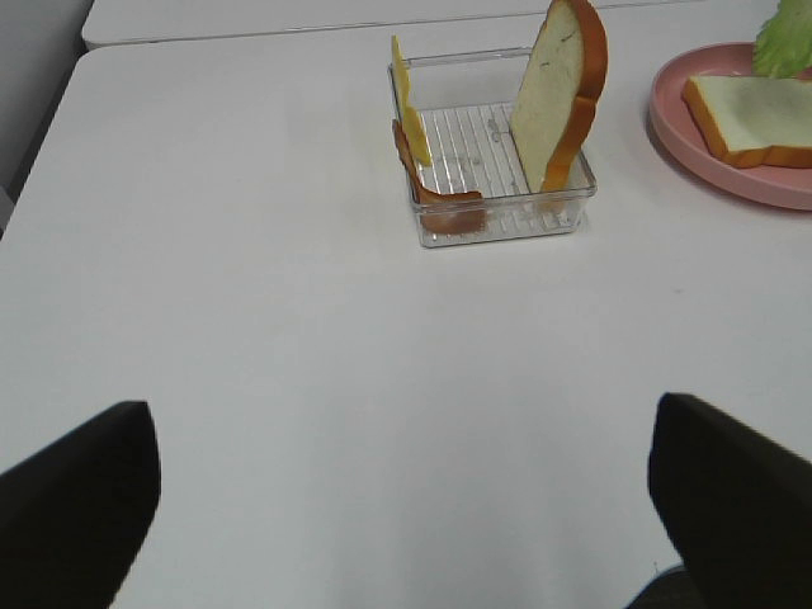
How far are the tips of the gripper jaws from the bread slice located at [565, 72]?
~15.2 inches
